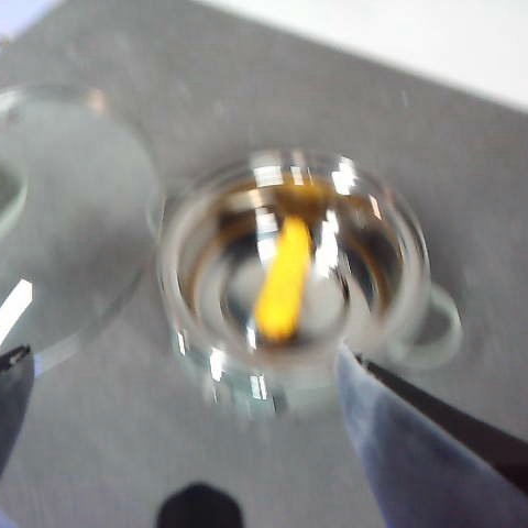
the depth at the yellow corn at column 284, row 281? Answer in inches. 19.4
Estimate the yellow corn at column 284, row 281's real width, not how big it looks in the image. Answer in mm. 41
